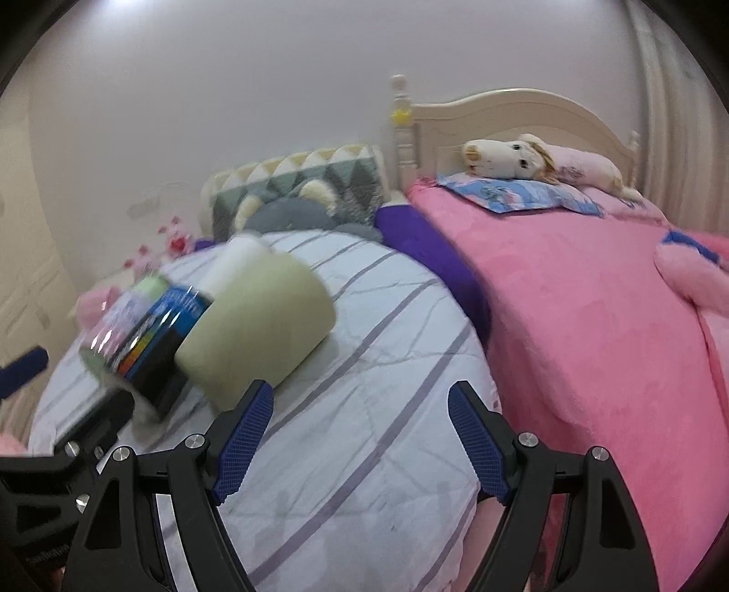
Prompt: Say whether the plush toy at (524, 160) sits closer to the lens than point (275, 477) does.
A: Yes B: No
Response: B: No

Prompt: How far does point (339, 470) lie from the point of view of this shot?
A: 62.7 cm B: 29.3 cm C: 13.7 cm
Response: C: 13.7 cm

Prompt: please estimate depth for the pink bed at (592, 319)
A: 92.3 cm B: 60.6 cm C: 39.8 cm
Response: C: 39.8 cm

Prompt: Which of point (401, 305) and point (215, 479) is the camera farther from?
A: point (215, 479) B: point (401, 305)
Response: B: point (401, 305)

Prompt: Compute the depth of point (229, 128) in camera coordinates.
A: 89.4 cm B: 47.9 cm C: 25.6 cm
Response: A: 89.4 cm

